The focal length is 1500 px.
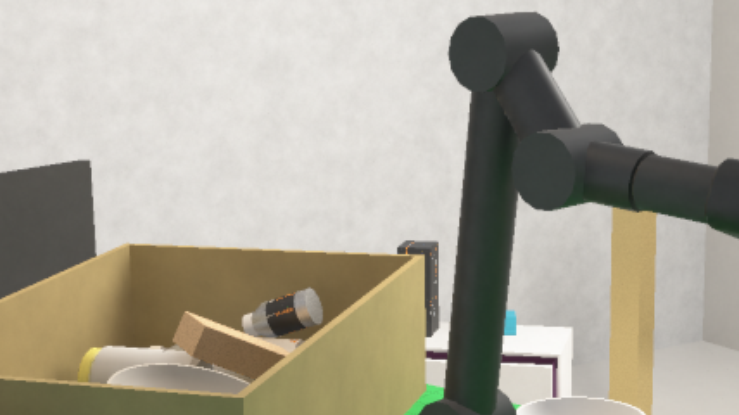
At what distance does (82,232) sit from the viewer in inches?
89.56

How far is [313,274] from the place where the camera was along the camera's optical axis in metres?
1.858

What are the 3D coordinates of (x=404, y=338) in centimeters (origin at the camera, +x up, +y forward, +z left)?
(-15.2, 174.9, -4.1)

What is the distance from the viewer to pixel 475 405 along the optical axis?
137.8cm

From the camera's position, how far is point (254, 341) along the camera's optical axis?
1712mm

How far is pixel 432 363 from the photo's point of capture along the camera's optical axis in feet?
9.635

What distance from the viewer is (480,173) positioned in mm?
1324

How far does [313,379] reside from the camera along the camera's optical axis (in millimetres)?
1434

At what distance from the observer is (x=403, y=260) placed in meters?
1.822

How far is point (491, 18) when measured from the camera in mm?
1286
